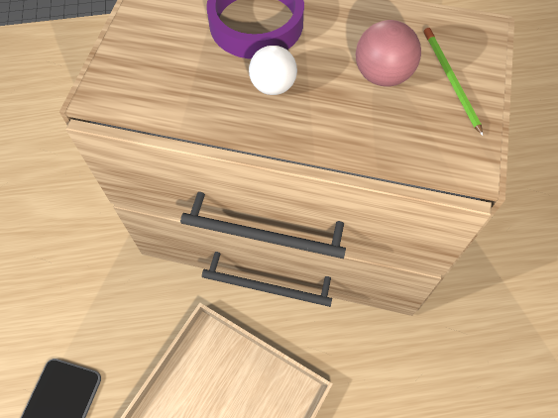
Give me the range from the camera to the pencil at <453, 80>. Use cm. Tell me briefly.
It's 49.2 cm away.
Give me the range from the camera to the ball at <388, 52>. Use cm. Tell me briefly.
The ball at <388, 52> sits about 45.2 cm away.
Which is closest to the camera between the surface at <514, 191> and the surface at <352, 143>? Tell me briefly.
That's the surface at <352, 143>.
